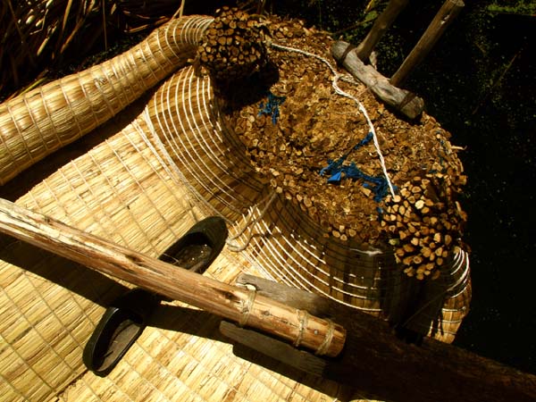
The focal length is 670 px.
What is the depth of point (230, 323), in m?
1.902
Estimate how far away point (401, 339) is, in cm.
190.6
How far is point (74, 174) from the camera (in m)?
2.064
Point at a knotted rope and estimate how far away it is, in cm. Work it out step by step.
Location: (366, 116)
Edges: (304, 50), (391, 195)
Size in the image = √((391 − 304)² + (195 − 50)²) = 169 px
Actual size ≈ 45.0 cm
Distance = focal length × actual size ÷ size in the image = 670 × 45.0 ÷ 169 = 178.4 cm
